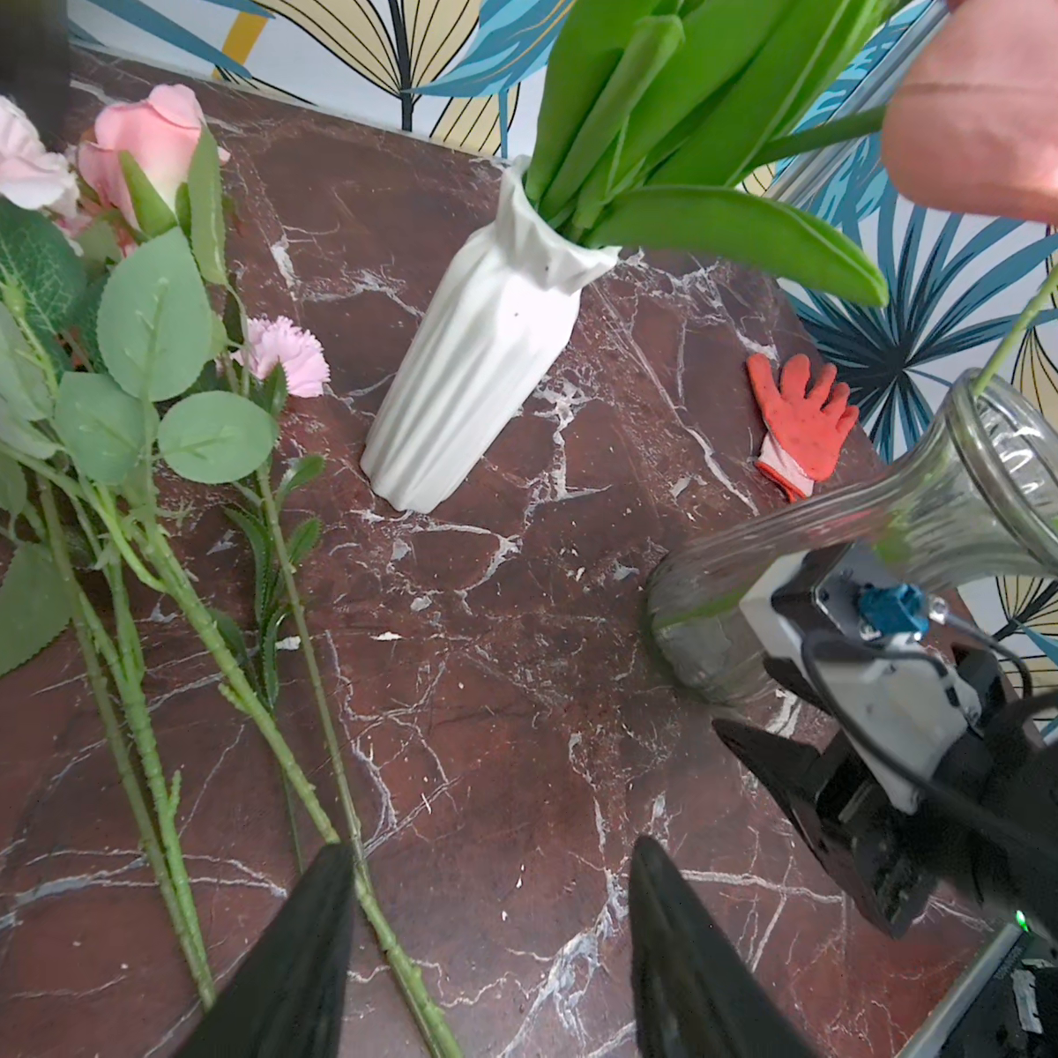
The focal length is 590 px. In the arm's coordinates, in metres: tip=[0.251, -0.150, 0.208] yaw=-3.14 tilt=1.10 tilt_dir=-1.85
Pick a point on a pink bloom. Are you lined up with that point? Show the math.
Pink bloom: at (1039, 90)
Going straight down, the gripper lands at: (257, 898)
Error right in the image ~ 0.057 m
Error up in the image ~ 0.108 m
Image right, in the arm's axes = (cos(yaw), sin(yaw)) = (cos(-3.14), sin(-3.14)) = (-1.000, -0.002)
Image up, in the arm's axes = (-sin(yaw), cos(yaw)) = (0.002, -1.000)
Move = error right * image right + error up * image up = 0.057 * (-1.000, -0.002) + 0.108 * (0.002, -1.000) = (-0.057, -0.108) m
Target = tip + move = (0.251, -0.150) + (-0.057, -0.108) = (0.194, -0.258) m
Length of the move = sqrt((-0.057)**2 + (-0.108)**2) = 0.122 m
Lined up (within 0.02 m)? 0.122 >= 0.02, so no
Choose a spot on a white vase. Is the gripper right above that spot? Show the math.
White vase: at (499, 321)
Going straight down, the gripper lands at: (257, 898)
Error right in the image ~ 0.029 m
Error up in the image ~ 0.184 m
Image right, in the arm's axes = (cos(yaw), sin(yaw)) = (cos(-3.14), sin(-3.14)) = (-1.000, -0.002)
Image up, in the arm's axes = (-sin(yaw), cos(yaw)) = (0.002, -1.000)
Move = error right * image right + error up * image up = 0.029 * (-1.000, -0.002) + 0.184 * (0.002, -1.000) = (-0.029, -0.184) m
Target = tip + move = (0.251, -0.150) + (-0.029, -0.184) = (0.222, -0.334) m
Length of the move = sqrt((-0.029)**2 + (-0.184)**2) = 0.186 m
Lined up (within 0.02 m)? 0.186 >= 0.02, so no
